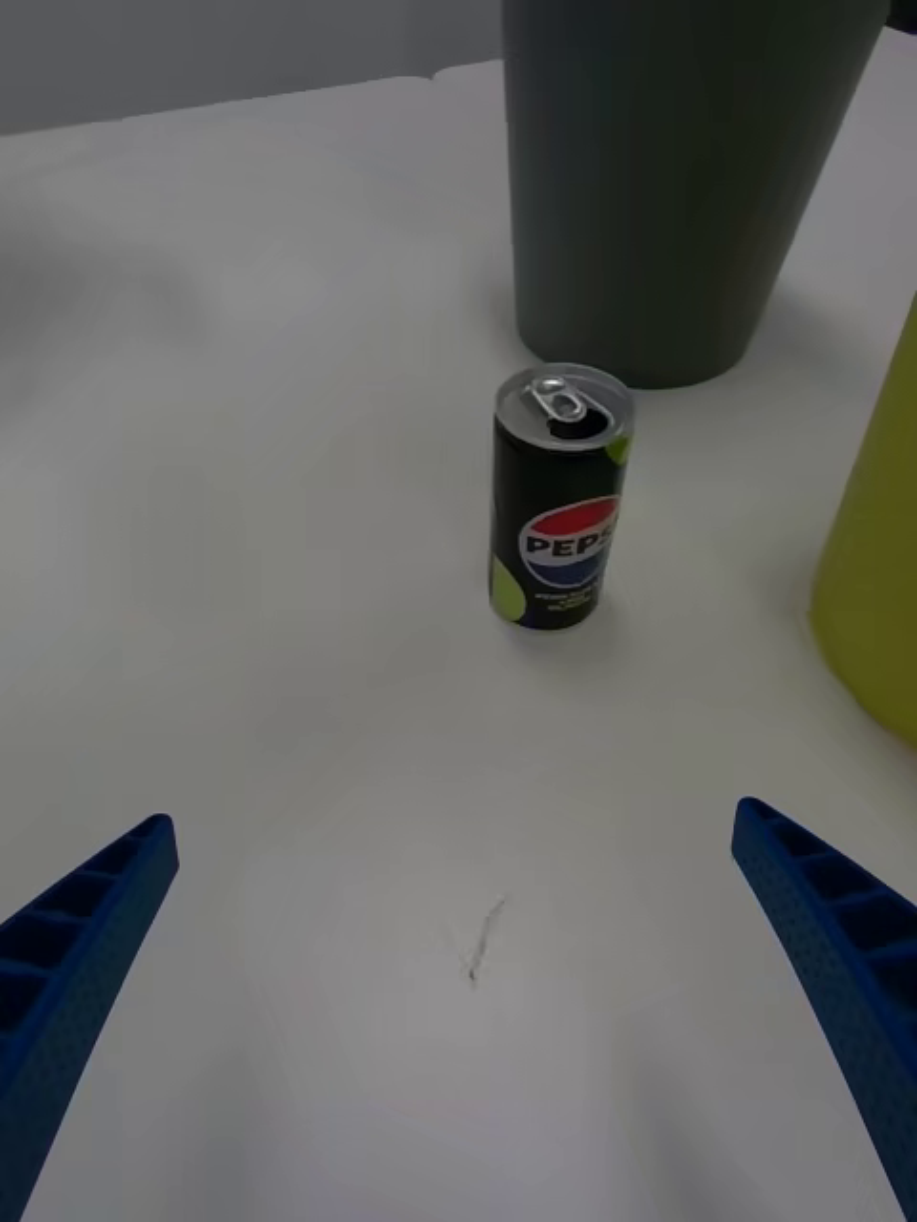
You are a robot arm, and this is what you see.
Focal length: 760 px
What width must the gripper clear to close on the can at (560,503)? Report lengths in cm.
roughly 4.9 cm

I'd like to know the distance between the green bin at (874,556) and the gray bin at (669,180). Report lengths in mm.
roughly 211 mm

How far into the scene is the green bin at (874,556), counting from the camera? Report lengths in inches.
roughly 11.0 in

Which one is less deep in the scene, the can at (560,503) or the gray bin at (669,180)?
the can

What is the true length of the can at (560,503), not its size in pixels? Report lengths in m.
roughly 0.111 m

